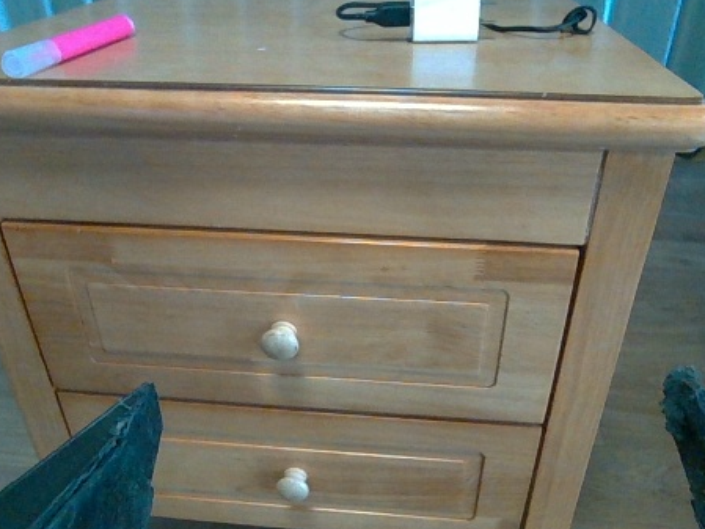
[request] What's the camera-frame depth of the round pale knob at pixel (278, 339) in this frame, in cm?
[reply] approx. 42.0 cm
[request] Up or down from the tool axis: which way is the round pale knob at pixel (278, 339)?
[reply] down
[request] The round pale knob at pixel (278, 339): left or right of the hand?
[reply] left
